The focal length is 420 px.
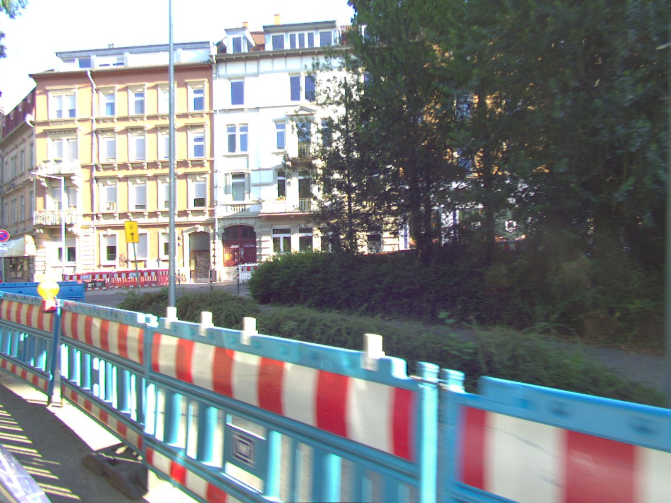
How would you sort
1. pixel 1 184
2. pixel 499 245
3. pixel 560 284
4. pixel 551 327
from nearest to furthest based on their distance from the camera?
pixel 551 327
pixel 560 284
pixel 499 245
pixel 1 184

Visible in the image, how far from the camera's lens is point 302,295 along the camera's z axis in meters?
11.8

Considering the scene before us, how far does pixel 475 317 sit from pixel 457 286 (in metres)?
0.71

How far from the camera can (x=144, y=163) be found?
96.7ft

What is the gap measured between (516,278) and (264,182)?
22.7 meters

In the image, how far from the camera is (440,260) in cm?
1022

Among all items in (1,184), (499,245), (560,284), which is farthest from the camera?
(1,184)

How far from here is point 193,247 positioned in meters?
29.6

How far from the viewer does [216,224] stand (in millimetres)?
29026

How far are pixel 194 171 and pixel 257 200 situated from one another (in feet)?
16.4

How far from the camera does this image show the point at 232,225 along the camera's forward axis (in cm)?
2900

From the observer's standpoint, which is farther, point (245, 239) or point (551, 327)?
point (245, 239)

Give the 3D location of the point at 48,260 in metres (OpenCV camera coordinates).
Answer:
(-20.66, 0.60, 30.01)

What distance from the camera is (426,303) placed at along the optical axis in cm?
938

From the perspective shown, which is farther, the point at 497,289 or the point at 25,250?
the point at 25,250

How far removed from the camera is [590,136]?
21.4ft

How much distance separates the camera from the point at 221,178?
29.1 m

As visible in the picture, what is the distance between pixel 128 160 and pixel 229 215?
27.6ft

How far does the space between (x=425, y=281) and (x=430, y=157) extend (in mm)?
2612

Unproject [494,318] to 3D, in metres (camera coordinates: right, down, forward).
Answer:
(3.17, 1.30, 8.35)

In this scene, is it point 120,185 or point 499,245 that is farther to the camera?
point 120,185

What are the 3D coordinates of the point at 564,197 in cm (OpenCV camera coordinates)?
(383, -89, 702)

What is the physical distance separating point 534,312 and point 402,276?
3007 millimetres
